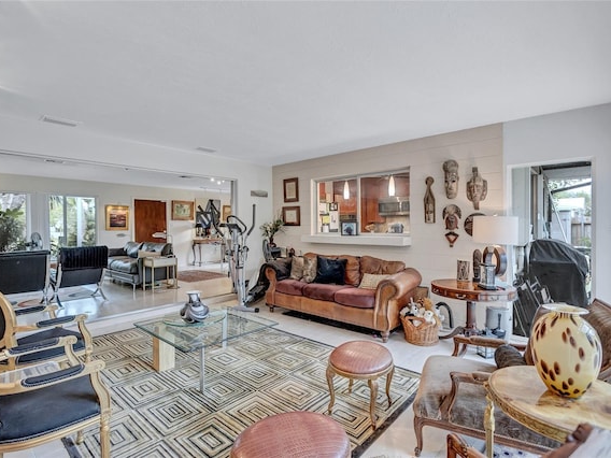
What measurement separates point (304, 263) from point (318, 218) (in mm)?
1114

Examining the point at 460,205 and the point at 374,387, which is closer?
the point at 374,387

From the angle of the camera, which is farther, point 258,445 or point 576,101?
point 576,101

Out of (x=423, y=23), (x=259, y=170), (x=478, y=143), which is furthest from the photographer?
(x=259, y=170)

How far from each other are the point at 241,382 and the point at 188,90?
261cm

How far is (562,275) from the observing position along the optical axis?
11.7 ft

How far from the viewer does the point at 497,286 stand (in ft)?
11.0

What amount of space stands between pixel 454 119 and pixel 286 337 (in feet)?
10.6

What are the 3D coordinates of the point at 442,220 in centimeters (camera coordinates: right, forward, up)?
(182, 434, 11)

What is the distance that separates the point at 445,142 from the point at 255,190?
344cm

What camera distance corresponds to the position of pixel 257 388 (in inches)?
107

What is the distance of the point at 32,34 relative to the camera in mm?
2009

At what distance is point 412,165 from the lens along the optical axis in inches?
181

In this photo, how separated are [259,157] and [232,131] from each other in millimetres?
1588

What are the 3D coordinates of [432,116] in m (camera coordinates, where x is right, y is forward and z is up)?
(1.41, 3.61, 1.24)

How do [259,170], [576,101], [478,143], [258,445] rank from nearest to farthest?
[258,445] → [576,101] → [478,143] → [259,170]

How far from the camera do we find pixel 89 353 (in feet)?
8.17

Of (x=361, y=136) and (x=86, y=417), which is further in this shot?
(x=361, y=136)

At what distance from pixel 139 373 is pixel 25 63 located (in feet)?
8.78

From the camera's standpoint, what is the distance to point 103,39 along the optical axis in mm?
2062

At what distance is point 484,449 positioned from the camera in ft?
6.48

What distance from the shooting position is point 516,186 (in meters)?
3.90

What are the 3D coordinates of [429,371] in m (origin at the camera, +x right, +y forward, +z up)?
(0.82, 2.15, -0.94)
